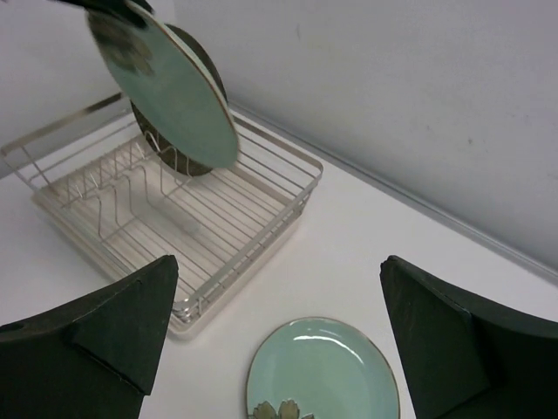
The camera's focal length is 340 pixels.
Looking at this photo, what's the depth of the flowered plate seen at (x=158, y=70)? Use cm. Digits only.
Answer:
34.0
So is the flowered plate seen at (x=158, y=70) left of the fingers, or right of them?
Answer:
left
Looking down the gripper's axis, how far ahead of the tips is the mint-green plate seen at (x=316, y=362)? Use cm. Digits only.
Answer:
7.1
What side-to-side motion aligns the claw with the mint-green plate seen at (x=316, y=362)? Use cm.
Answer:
4.7 right
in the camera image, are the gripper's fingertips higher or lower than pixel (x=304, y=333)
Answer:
higher
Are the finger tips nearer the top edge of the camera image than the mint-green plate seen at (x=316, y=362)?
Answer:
yes
